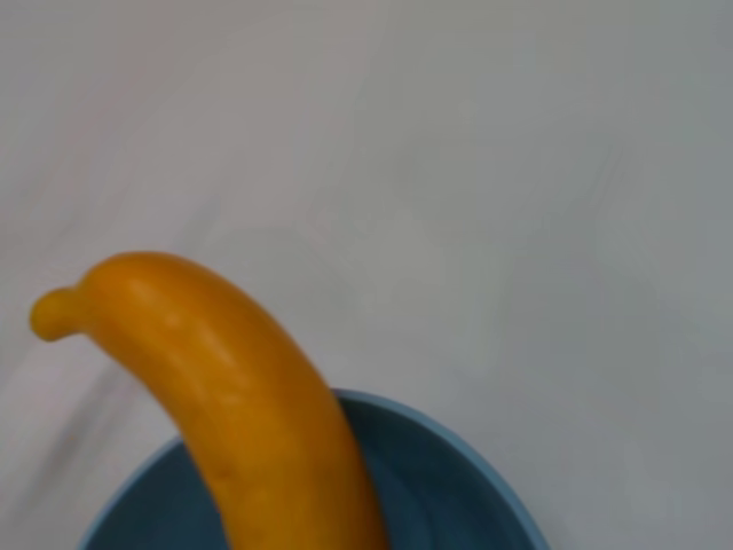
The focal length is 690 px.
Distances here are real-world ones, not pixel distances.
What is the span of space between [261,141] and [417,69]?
87 mm

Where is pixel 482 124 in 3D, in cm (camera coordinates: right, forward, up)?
(5.1, 32.4, 7.1)

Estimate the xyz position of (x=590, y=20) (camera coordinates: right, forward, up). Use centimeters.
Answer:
(10.3, 33.5, 12.3)

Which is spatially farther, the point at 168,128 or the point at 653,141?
the point at 168,128

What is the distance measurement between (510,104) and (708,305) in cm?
12.6

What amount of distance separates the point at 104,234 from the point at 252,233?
7.9 cm

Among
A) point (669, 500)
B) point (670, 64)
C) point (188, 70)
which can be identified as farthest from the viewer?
point (188, 70)

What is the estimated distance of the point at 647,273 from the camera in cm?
27.3

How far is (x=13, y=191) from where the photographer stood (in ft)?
1.248

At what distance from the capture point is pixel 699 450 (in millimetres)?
245

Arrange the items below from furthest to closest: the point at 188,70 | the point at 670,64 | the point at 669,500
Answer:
1. the point at 188,70
2. the point at 670,64
3. the point at 669,500

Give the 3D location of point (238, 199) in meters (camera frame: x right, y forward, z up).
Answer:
(-0.067, 0.342, 0.038)

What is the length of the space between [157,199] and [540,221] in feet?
0.623

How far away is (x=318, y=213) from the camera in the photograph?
326 mm

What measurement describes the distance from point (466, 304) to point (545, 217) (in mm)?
50

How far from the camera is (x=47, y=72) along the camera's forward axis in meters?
0.424

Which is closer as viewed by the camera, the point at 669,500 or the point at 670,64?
the point at 669,500

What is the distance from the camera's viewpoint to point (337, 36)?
378 millimetres

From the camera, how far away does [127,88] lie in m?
0.398

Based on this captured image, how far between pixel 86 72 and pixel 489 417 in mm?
312

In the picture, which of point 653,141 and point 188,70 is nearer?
point 653,141

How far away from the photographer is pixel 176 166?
14.19 inches

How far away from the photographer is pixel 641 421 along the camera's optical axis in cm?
25.4
